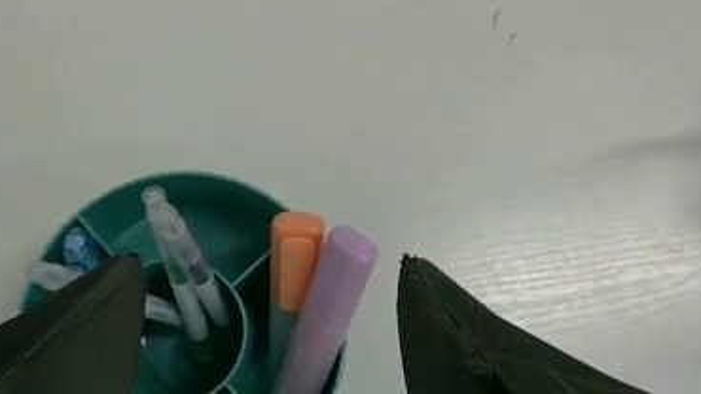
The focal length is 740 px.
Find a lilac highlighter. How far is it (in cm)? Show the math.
Pixel: (351, 256)
Edge pixels: (297, 322), (343, 341)
Apparent size = √((343 - 297)² + (341 - 322)²) = 50 px
Real size ≈ 2.1 cm
Distance = focal length · real size / apparent size = 740 · 2.1 / 50 = 31.1 cm
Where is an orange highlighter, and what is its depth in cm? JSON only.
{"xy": [296, 230], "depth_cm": 32.0}
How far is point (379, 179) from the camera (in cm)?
44.4
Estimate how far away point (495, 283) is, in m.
0.429
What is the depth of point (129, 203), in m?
0.366
